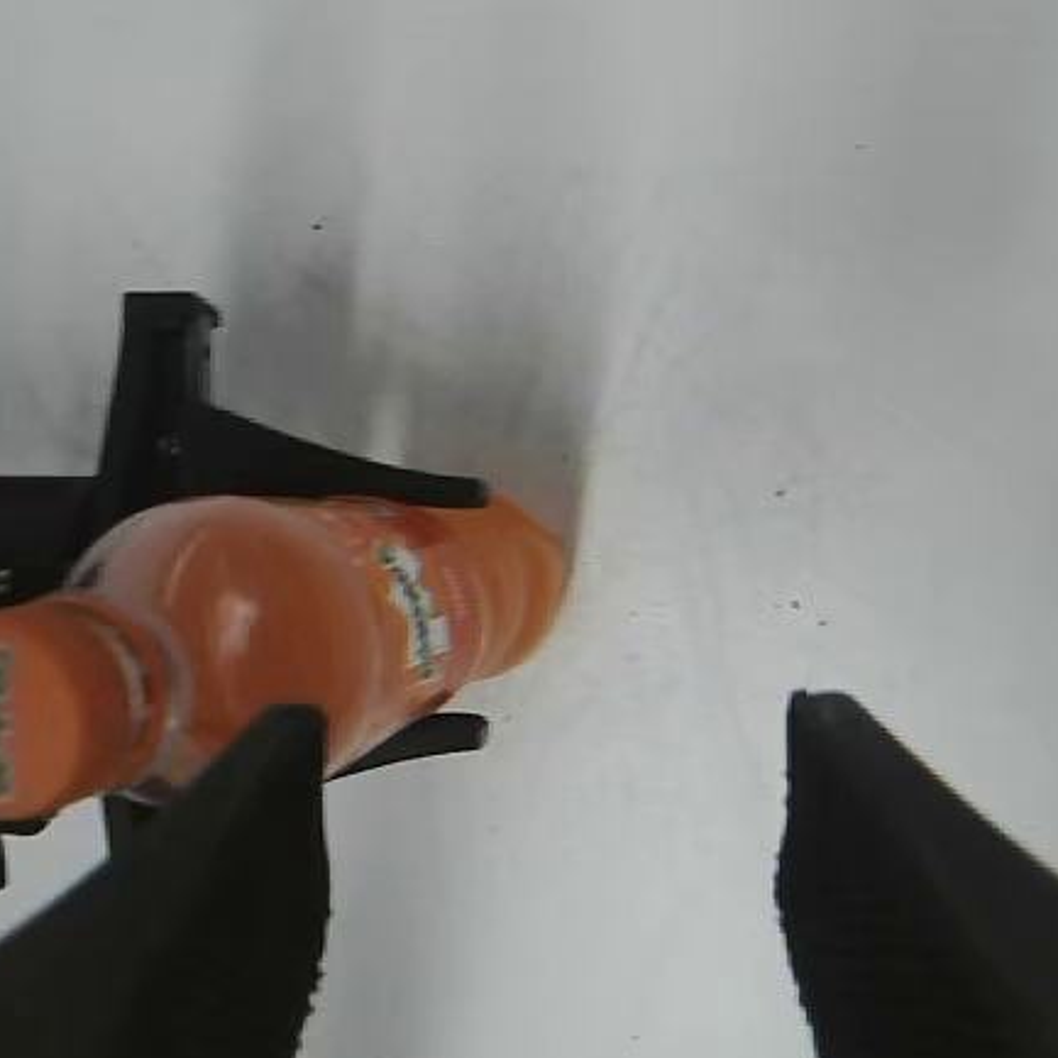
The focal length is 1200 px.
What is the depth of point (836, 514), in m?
0.368
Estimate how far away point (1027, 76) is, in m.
0.348
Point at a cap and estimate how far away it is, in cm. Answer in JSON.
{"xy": [37, 707], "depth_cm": 16.4}
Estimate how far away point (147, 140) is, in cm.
41.6
